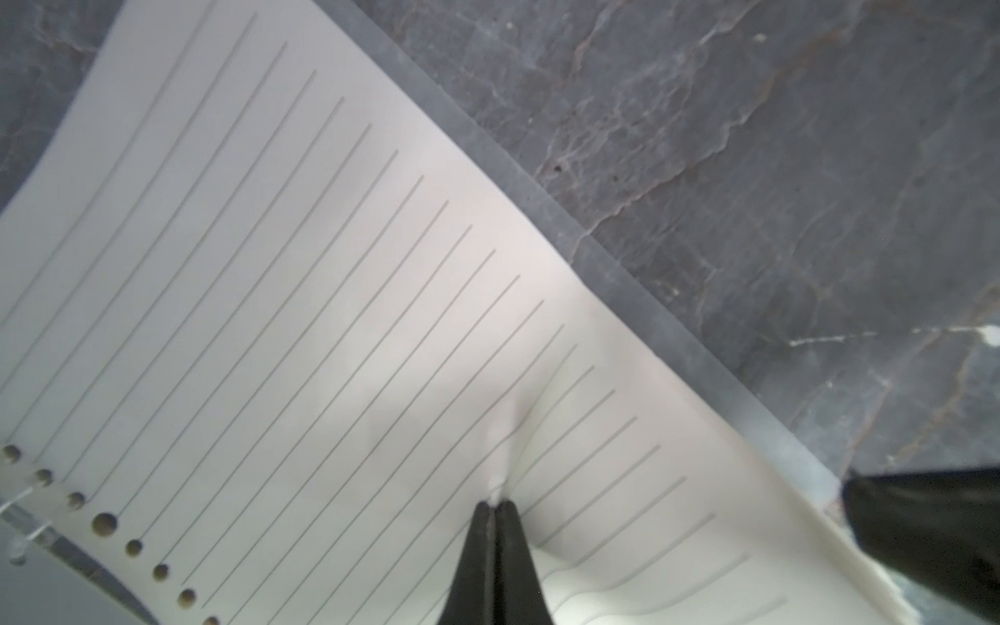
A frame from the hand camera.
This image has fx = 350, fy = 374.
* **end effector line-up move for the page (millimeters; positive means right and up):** (-50, 39)
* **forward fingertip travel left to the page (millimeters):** 16
